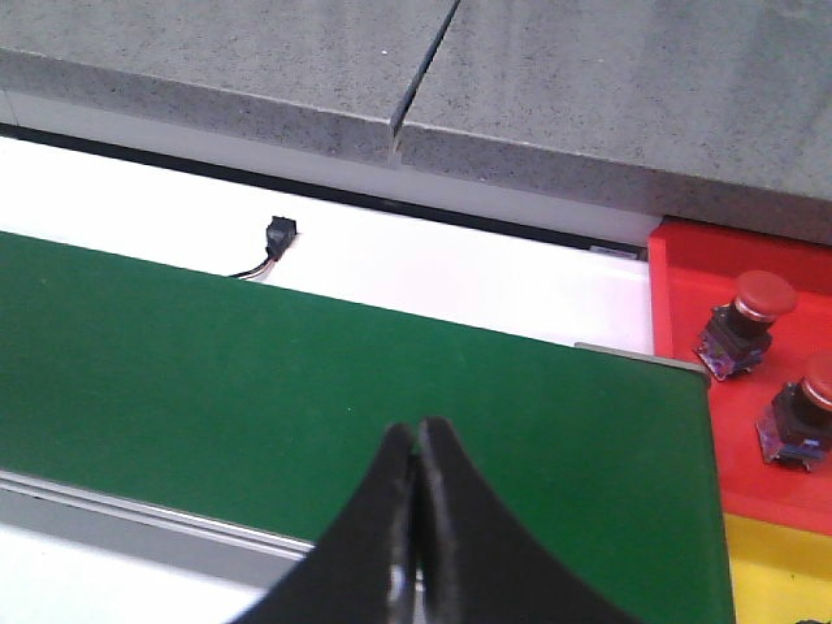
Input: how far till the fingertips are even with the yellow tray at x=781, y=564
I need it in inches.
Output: 7.5 in in the pointing direction.
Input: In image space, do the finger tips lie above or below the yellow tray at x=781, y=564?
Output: The finger tips appear above the yellow tray at x=781, y=564 in the picture.
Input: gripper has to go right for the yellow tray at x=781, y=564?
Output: yes
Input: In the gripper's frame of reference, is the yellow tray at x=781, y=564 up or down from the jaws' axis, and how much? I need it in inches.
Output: It's 7.8 in down in the gripper's frame.
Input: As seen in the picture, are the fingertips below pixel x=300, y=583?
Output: No.
